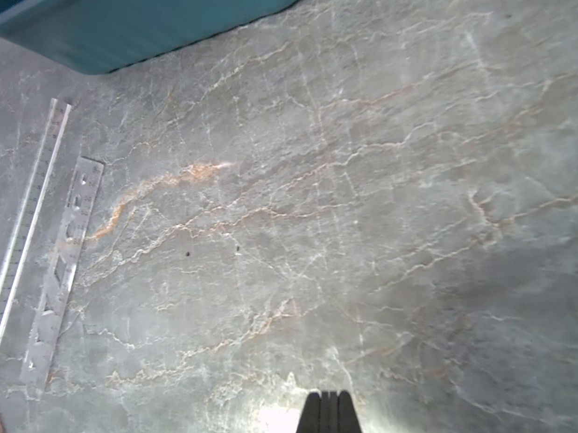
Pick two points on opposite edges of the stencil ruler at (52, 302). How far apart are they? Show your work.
Real size ≈ 16.7 cm
Opposite edges: (28, 395), (90, 159)
Size in pixels = √((90 − 28)² + (395 − 159)²) = 244 px
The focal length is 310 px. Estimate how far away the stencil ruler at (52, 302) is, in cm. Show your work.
Depth = focal length × real size / size in pixels = 310 × 16.7 / 244 = 21.2 cm
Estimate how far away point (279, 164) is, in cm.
16.8
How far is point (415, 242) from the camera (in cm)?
13.6
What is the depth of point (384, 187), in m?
0.144
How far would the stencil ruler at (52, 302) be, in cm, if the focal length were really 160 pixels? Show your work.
Depth = focal length × real size / size in pixels = 160 × 16.7 / 244 = 11.0 cm
